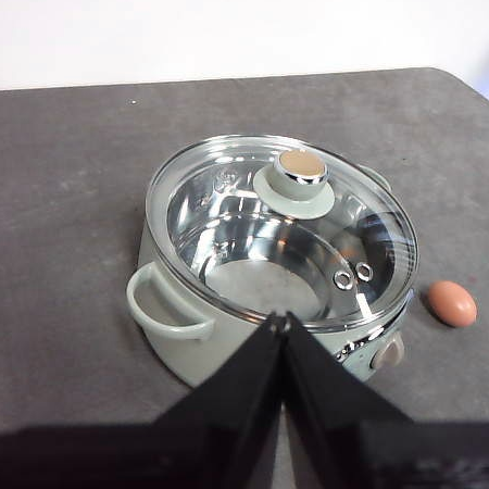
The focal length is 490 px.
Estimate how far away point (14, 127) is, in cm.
64.4
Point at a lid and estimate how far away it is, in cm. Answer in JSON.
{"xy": [276, 252], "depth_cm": 54.7}
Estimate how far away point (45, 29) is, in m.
0.686
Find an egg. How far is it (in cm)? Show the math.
Position in the image: (452, 303)
Endpoints: (432, 284), (471, 323)
Size in pixels = √((471 - 432)² + (323 - 284)²) = 55 px
Physical size ≈ 5.9 cm
Depth = focal length · physical size / size in pixels = 490 · 5.9 / 55 = 52.6 cm
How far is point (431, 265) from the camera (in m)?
0.635
